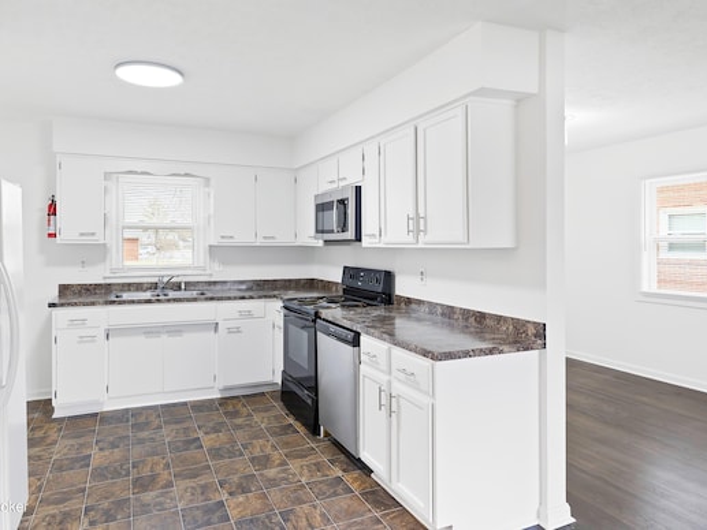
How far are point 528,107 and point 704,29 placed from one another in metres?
0.91

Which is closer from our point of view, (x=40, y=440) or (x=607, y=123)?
(x=40, y=440)

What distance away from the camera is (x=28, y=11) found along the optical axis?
2160 mm

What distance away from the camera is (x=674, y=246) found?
4.92 m

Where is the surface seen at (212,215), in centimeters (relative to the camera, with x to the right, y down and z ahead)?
(-137, -48, 459)

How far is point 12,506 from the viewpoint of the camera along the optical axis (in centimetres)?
201

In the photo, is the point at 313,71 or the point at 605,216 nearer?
the point at 313,71

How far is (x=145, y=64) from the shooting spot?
2793 mm

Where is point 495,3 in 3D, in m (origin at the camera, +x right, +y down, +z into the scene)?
(0.64, -1.18, 2.20)

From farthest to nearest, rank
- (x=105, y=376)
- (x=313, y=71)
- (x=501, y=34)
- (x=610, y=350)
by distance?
1. (x=610, y=350)
2. (x=105, y=376)
3. (x=313, y=71)
4. (x=501, y=34)

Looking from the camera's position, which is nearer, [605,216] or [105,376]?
[105,376]

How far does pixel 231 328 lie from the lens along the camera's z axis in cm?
424

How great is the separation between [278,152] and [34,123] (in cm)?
216

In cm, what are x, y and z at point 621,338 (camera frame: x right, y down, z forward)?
(284, 78, 527)

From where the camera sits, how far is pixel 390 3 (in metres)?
2.18

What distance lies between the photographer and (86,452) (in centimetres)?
306

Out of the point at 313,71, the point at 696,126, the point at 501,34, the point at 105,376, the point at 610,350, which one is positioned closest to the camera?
the point at 501,34

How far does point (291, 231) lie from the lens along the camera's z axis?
4899mm

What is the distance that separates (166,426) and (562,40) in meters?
3.56

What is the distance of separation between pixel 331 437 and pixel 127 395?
182 centimetres

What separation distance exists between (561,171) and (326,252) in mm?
2825

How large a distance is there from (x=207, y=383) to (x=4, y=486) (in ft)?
7.50

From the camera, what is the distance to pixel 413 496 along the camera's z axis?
2.35 metres
